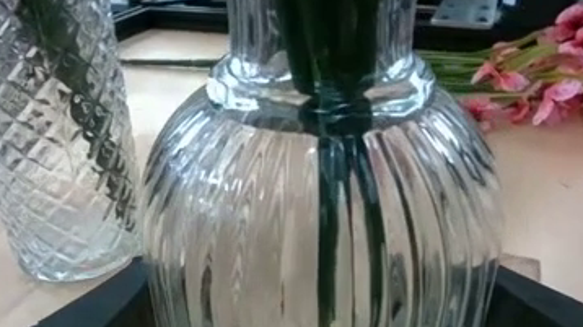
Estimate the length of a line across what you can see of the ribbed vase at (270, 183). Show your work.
Real size: about 5.7 cm
Opposite edges: (145, 183), (497, 183)
Apparent size = 497 - 145 = 352 px
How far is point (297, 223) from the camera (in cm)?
7.3
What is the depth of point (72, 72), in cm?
17.2
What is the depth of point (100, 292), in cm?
8.8
